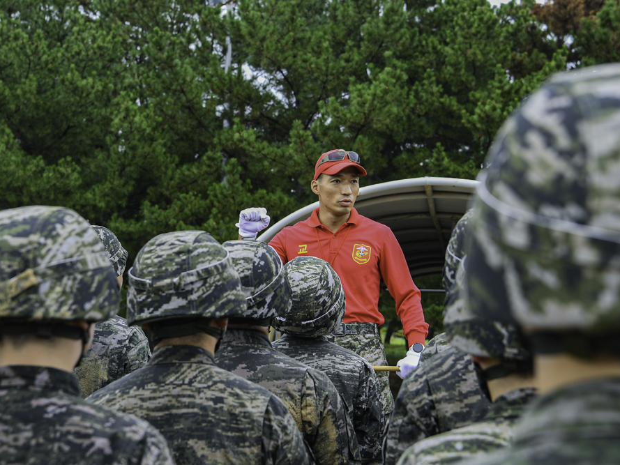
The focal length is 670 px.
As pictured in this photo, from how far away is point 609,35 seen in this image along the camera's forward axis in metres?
13.3

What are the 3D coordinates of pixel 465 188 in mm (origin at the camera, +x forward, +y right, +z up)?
(6745, 1572, 444)

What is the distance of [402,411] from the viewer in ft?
8.11

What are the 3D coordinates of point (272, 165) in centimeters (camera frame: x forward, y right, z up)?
(1324, -75, 133)

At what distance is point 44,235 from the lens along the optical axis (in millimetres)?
1836

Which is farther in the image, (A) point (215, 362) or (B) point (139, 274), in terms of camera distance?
(A) point (215, 362)

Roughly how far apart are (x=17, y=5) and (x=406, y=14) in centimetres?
870

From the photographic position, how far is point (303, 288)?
3.85 meters

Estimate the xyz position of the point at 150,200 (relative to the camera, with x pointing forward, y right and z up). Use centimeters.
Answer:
(1386, -329, 66)

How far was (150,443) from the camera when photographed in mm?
1761

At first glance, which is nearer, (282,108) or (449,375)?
(449,375)

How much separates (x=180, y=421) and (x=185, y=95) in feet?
40.2

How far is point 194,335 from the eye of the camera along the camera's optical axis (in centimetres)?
250

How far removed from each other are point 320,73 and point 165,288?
39.4 ft

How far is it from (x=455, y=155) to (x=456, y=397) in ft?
37.5

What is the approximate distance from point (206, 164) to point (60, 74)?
11.1 ft

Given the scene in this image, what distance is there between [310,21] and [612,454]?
16.6 meters

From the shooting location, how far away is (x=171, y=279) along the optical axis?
96.5 inches

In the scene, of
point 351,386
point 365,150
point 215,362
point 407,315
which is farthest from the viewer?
point 365,150

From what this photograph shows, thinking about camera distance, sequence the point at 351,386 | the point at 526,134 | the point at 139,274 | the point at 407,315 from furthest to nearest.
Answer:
the point at 407,315 → the point at 351,386 → the point at 139,274 → the point at 526,134

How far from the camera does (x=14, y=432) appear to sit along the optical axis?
1686mm

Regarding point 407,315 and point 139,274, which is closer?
point 139,274

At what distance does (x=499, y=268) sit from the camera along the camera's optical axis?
3.35ft
